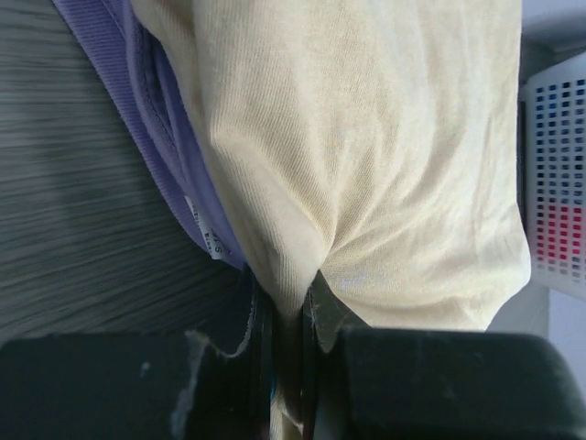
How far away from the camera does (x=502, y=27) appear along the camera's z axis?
263 millimetres

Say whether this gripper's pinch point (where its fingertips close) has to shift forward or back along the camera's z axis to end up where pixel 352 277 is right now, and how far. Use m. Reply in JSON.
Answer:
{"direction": "forward", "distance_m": 0.026}

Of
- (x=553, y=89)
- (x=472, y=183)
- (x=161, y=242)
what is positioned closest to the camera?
(x=161, y=242)

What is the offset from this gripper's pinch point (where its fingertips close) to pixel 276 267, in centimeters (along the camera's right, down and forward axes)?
(-0.1, -0.6, -4.9)

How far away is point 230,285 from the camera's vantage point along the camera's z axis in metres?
0.162

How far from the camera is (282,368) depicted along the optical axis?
0.101 m

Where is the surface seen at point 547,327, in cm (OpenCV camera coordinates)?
(46.1, 19.2, 64.7)

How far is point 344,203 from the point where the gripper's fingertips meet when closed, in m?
0.038

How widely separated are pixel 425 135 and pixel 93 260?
17.7 cm

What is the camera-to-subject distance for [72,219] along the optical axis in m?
0.117

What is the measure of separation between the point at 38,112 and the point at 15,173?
2.0cm

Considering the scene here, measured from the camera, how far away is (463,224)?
0.795 feet

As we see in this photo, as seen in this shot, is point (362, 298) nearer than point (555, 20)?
Yes

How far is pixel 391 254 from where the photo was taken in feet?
0.628

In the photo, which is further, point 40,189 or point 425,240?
point 425,240

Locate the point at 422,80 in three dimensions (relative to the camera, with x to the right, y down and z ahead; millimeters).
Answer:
(73, -81, 203)

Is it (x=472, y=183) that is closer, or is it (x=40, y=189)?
(x=40, y=189)

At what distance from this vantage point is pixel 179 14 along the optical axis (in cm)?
10.5

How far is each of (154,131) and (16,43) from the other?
0.144 feet

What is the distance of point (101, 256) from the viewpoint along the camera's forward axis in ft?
0.405

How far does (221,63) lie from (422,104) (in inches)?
5.49

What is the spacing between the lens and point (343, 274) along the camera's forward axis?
0.564 feet

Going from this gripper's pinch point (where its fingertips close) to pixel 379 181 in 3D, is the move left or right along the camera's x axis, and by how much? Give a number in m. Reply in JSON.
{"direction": "right", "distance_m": 0.045}

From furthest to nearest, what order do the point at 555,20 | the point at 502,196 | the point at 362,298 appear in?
the point at 555,20 → the point at 502,196 → the point at 362,298

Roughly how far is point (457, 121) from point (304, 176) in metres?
0.158

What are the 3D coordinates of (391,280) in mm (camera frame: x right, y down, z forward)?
(52, 31, 191)

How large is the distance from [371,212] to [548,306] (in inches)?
25.98
